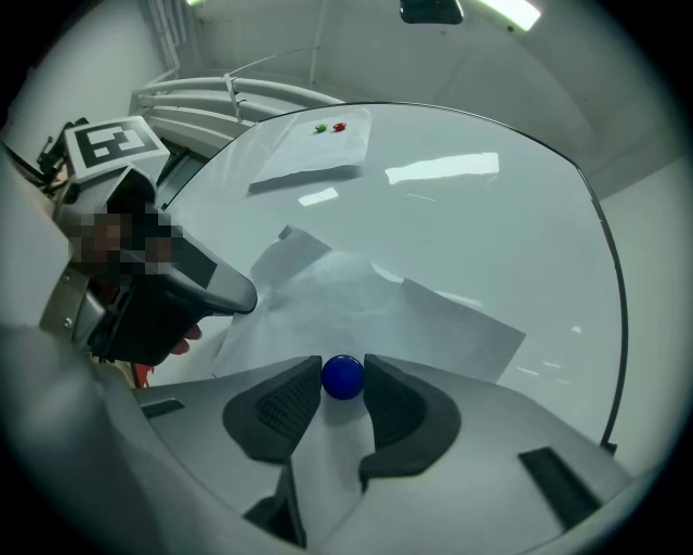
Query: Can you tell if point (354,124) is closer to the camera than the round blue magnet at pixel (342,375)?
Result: nope
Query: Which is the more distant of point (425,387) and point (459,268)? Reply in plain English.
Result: Farther: point (459,268)
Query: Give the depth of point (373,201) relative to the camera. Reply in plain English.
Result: Its depth is about 6.8 inches.
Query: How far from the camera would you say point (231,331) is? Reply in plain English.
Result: 5.3 inches from the camera.
